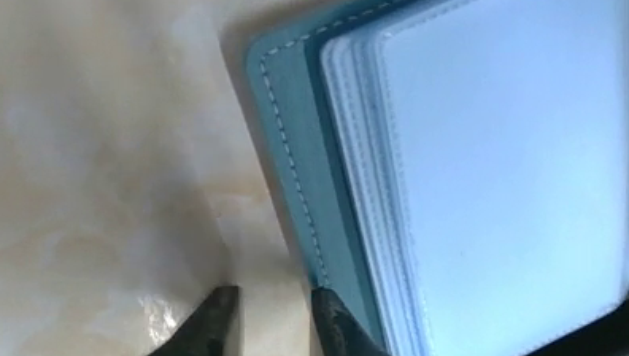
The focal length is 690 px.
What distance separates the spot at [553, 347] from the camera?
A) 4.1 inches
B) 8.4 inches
B
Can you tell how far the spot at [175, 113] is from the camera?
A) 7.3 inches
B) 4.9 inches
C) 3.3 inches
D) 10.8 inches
B
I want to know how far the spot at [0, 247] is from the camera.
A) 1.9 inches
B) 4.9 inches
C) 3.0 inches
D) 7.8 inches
B
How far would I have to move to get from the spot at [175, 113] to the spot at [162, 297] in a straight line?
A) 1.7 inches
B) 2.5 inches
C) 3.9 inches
A
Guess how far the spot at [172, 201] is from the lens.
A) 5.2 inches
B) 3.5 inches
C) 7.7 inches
A
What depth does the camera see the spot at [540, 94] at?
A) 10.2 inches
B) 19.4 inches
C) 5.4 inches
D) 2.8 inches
C
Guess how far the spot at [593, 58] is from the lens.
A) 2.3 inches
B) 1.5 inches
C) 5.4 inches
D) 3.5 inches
C
